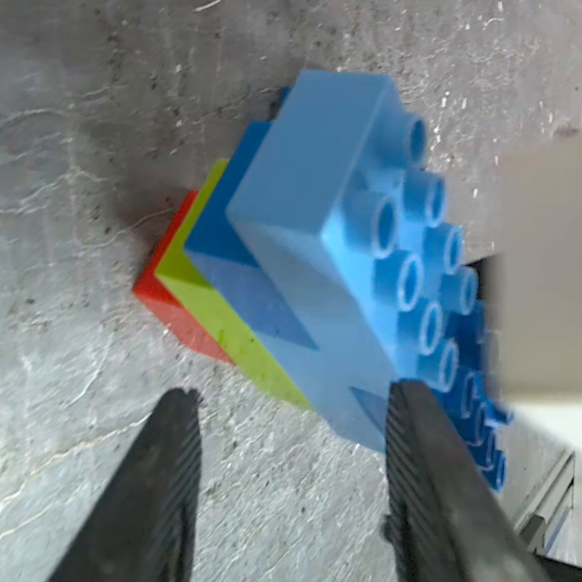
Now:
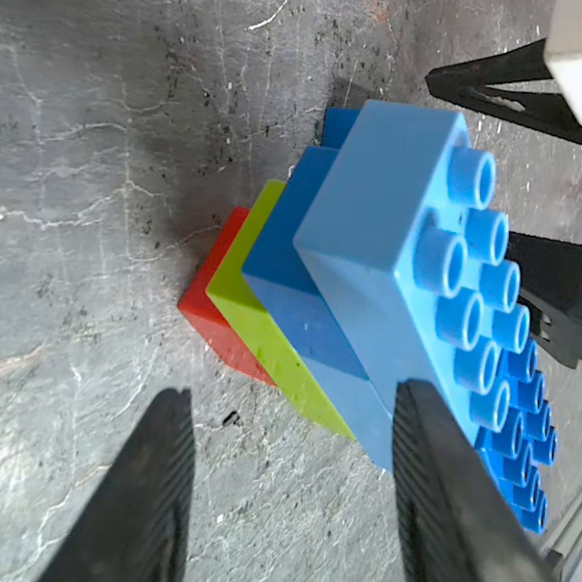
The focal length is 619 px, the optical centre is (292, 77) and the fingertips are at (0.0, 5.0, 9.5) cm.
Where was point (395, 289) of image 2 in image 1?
[326, 253]
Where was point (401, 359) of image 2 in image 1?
[344, 325]
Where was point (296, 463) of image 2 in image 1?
[266, 442]
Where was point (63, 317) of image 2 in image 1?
[8, 306]
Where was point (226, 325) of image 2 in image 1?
[180, 307]
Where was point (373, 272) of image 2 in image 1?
[304, 237]
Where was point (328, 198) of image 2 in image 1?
[262, 169]
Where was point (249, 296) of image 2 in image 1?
[194, 273]
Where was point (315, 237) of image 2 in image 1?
[248, 207]
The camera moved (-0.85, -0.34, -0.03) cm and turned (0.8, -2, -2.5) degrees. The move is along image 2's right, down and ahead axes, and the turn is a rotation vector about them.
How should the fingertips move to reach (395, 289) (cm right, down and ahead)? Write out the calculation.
Same point in image 1: (326, 253)
Lens distortion: small
Corrected for the turn = (326, 253) rotated by (-0.8, 2, 2.5) degrees = (340, 265)
Disparity in x = 340 - 395 = -55 px
Pixels from centre = 340 - 292 = 48 px
Depth = (focal length * move right - pixels from centre * move ahead) / disparity = (619 * (-0.85) - 48 * (-0.03)) / (-55) = (-526.15 - (-1.44)) / (-55) = -524.71 / (-55) = 9.5 cm
Right of the camera: about 1.6 cm
Down from the camera: about 3.1 cm
From the fingertips = (right, down, depth) - fingertips = (1.6, 3.1, 9.5) - (0.0, 5.0, 9.5) = (1.6, -1.9, 0.0) cm
Between the fingers? maybe
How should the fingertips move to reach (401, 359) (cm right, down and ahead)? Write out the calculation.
Same point in image 1: (344, 325)
Lens distortion: small
Corrected for the turn = (344, 325) rotated by (-0.8, 2, 2.5) degrees = (355, 338)
Disparity in x = 355 - 401 = -46 px
Pixels from centre = 355 - 292 = 63 px
Depth = (focal length * move right - pixels from centre * move ahead) / disparity = (619 * (-0.85) - 63 * (-0.03)) / (-46) = (-526.15 - (-1.89)) / (-46) = -524.26 / (-46) = 11.4 cm
Right of the camera: about 2.0 cm
Down from the camera: about 4.9 cm
From the fingertips = (right, down, depth) - fingertips = (2.0, 4.9, 11.4) - (0.0, 5.0, 9.5) = (2.0, -0.1, 1.9) cm
Between the fingers? no
